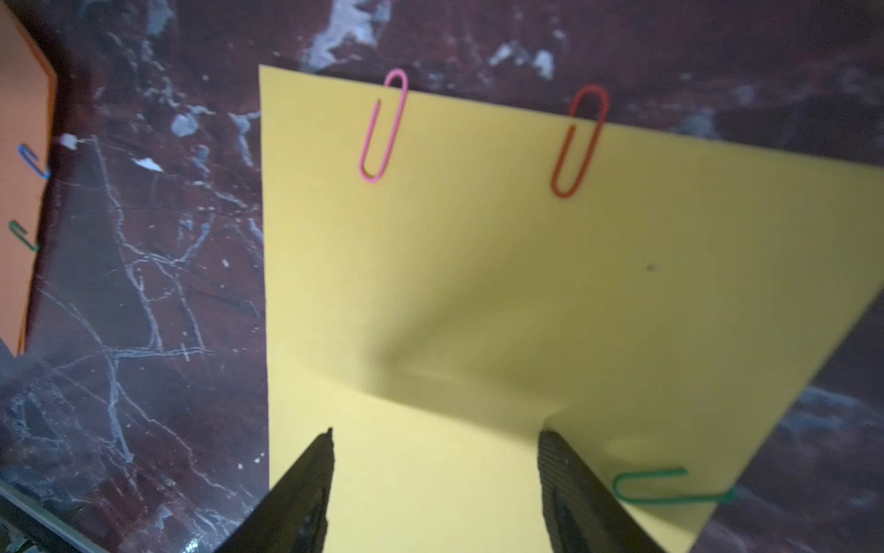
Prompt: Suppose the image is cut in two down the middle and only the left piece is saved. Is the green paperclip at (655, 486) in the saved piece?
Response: no

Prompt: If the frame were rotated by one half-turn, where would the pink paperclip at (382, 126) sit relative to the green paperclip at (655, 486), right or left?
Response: right

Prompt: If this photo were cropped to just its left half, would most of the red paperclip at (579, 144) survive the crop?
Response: no

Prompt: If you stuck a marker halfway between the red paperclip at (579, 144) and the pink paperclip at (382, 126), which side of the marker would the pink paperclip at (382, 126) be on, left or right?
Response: left

